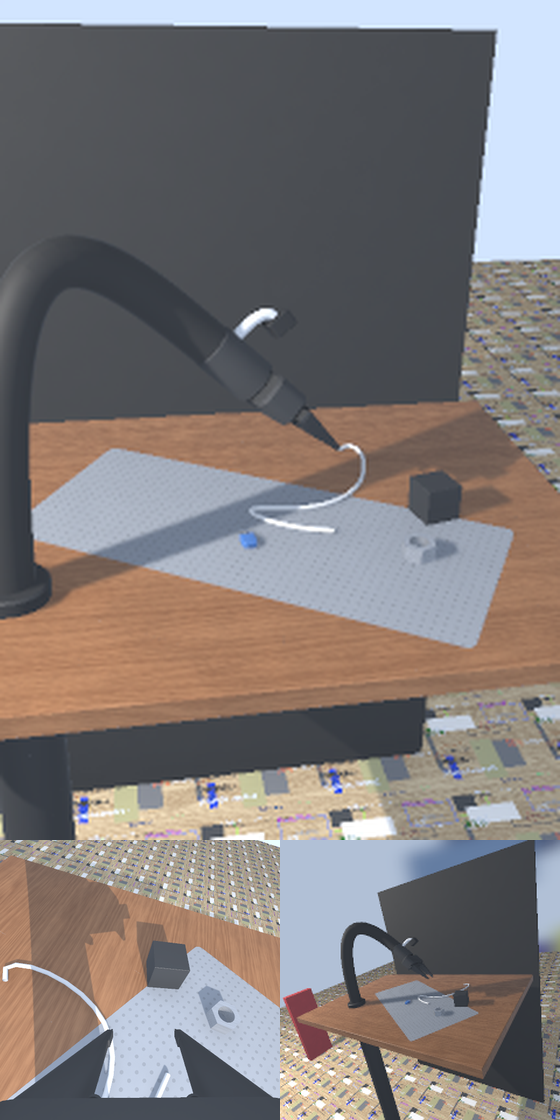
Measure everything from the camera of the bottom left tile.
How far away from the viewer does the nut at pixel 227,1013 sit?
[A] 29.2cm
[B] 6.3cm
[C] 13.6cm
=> [A]
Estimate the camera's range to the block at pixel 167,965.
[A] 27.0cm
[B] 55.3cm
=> [A]
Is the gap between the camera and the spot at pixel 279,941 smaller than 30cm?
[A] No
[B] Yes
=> [A]
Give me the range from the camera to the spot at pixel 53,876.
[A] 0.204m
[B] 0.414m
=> [B]
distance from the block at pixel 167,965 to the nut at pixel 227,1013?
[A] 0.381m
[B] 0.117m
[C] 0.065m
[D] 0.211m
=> [B]
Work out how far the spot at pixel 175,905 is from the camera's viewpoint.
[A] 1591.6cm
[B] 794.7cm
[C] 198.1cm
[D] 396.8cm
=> [C]
